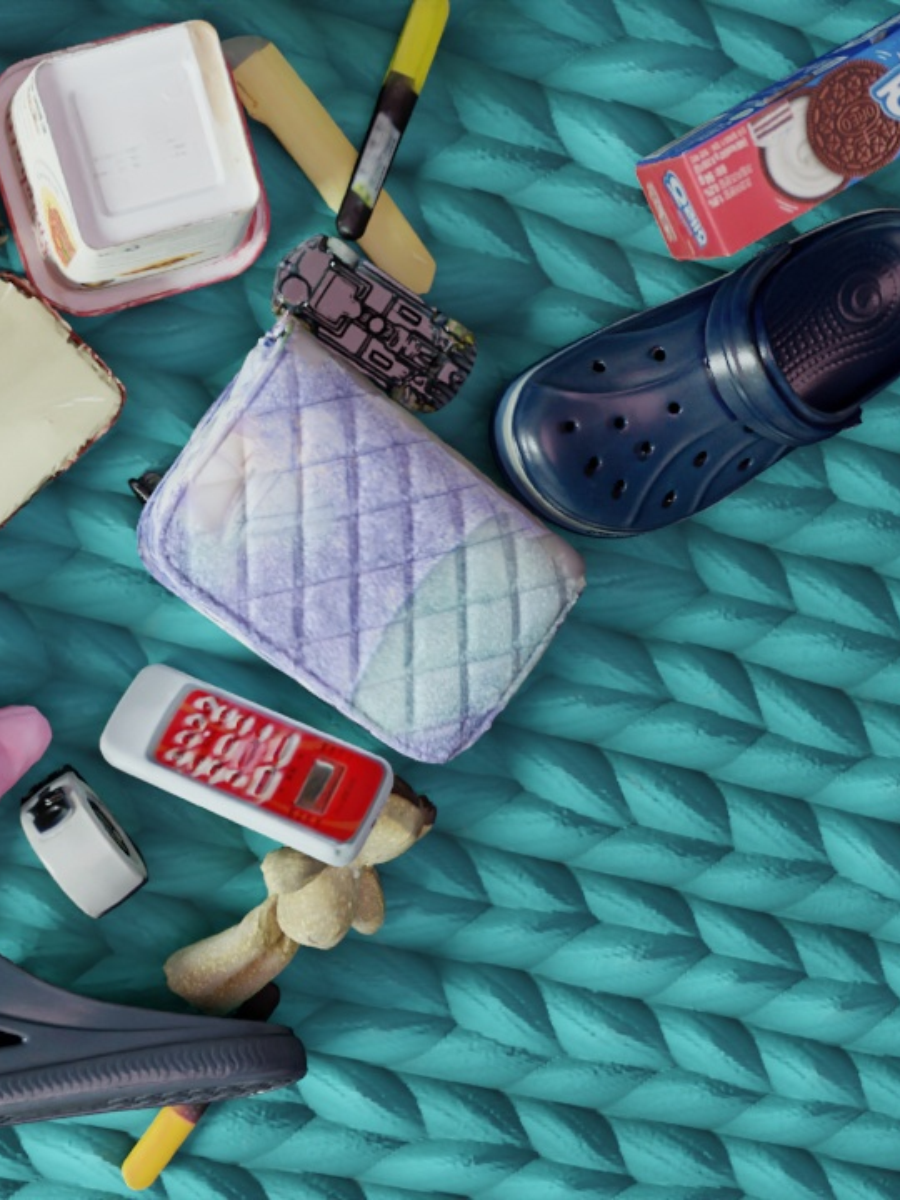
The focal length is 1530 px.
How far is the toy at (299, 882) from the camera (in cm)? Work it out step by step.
Opposite edges: (164, 975), (434, 821)
True size across the view ≈ 15.2 cm
Apparent size = √((434 - 164)² + (975 - 821)²) = 311 px
Distance = focal length × true size / apparent size = 1530 × 15.2 / 311 = 74.8 cm
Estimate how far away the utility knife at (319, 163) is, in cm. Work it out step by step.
Opposite edges: (231, 38), (427, 294)
True size across the view ≈ 15.3 cm
Apparent size = √((427 - 231)² + (294 - 38)²) = 322 px
Distance = focal length × true size / apparent size = 1530 × 15.3 / 322 = 72.7 cm
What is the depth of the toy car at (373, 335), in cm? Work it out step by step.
Opposite edges: (282, 259), (462, 386)
True size across the view ≈ 10.5 cm
Apparent size = √((462 - 282)² + (386 - 259)²) = 220 px
Distance = focal length × true size / apparent size = 1530 × 10.5 / 220 = 73.0 cm
